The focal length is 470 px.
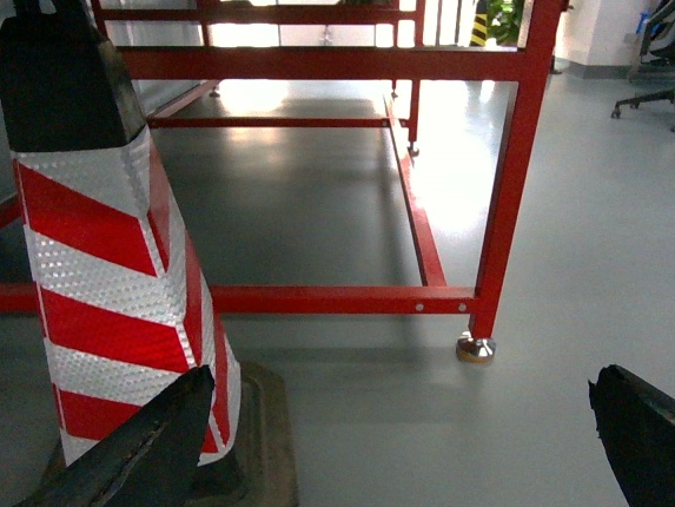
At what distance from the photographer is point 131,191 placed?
0.471 m

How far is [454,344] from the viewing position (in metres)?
0.950

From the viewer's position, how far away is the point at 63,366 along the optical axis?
523mm

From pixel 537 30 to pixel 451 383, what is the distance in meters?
0.589

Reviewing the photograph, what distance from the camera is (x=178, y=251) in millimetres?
553

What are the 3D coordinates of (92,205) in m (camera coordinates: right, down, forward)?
(-0.237, -0.046, 0.466)

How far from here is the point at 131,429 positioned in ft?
0.251

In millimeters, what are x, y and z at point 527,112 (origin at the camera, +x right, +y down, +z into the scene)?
(269, -200, 665)

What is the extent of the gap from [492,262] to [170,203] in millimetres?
527

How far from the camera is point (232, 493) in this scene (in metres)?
0.633

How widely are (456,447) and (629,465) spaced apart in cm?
71.9

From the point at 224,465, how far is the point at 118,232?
33.9 centimetres

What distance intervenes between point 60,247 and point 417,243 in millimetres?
727

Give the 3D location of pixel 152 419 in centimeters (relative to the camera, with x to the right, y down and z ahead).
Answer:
(-3.1, 2.8, 7.9)

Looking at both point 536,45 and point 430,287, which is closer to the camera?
point 536,45

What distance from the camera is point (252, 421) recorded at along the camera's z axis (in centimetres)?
75.2

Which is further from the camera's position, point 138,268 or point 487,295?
point 487,295

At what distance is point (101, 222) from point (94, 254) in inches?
1.39

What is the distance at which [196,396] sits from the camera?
89 mm

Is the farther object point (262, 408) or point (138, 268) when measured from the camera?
point (262, 408)

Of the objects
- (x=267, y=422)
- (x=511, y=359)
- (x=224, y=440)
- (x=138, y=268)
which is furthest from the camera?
(x=511, y=359)

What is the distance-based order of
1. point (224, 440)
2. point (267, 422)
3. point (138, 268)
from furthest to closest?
1. point (267, 422)
2. point (224, 440)
3. point (138, 268)

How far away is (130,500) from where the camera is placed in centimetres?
6.8
